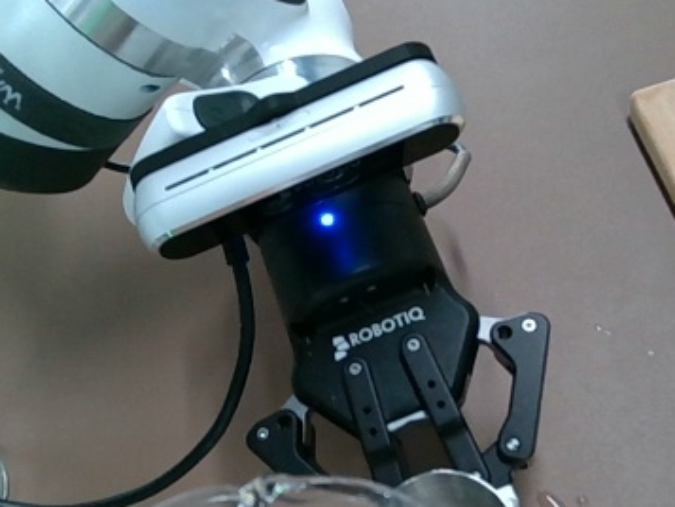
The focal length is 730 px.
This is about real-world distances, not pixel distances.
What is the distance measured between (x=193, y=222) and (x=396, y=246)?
0.255 feet

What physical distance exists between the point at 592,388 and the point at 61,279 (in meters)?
0.343

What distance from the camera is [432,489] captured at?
0.220 meters

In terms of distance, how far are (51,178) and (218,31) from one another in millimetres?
102

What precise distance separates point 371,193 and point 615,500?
0.620 feet

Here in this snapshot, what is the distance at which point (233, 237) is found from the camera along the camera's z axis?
250mm

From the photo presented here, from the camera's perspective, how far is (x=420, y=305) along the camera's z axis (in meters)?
0.274

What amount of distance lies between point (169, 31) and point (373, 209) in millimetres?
96

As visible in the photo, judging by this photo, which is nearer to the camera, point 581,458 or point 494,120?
point 581,458

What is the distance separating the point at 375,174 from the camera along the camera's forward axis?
0.257m

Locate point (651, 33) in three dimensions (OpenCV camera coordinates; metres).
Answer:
(0.195, -0.136, 0.460)

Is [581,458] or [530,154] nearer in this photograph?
[581,458]

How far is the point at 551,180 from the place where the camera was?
0.425 m

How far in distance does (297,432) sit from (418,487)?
6.2 centimetres

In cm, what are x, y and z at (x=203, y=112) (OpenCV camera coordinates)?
(-4.4, -4.6, 25.1)

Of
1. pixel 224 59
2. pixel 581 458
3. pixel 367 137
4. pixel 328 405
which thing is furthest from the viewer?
pixel 581 458

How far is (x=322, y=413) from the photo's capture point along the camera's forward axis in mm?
268

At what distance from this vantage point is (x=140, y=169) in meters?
0.231

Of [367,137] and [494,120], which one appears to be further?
[494,120]

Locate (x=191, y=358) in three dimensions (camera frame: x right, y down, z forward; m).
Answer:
(-0.086, 0.062, 0.432)

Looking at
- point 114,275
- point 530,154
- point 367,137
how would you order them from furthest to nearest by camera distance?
1. point 114,275
2. point 530,154
3. point 367,137

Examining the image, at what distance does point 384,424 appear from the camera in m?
0.255

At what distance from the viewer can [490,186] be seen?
436mm
